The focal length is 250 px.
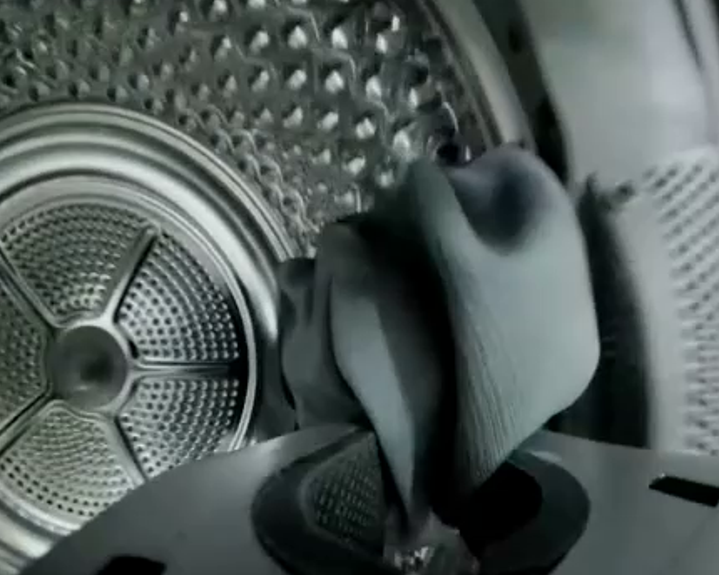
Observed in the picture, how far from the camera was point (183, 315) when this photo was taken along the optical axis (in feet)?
1.01

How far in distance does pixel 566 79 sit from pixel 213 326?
16.05 inches

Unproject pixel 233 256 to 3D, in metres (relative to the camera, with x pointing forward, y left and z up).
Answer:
(0.343, 0.175, 0.042)

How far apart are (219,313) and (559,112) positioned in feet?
1.30

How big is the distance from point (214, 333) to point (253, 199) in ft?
0.60

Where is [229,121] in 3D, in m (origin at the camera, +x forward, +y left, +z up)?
(0.237, 0.145, 0.175)

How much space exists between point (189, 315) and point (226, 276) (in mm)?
71

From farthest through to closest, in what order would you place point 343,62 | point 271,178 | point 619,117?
point 271,178 > point 343,62 > point 619,117

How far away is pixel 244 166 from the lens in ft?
0.94

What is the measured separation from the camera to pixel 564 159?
3.53 inches

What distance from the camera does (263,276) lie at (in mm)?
353

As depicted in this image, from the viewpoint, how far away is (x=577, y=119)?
0.07 meters

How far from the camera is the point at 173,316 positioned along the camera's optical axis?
0.30m

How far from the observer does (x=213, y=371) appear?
318mm

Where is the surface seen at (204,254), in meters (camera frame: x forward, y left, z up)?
(0.333, 0.214, 0.044)

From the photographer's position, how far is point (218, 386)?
318 mm

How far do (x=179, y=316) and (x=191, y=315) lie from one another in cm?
1.5

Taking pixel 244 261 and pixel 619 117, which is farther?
pixel 244 261

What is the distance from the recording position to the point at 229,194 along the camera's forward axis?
31.0cm

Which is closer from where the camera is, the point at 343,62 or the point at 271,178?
the point at 343,62

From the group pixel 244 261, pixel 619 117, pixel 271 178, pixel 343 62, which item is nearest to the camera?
pixel 619 117

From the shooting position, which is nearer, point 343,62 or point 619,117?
point 619,117
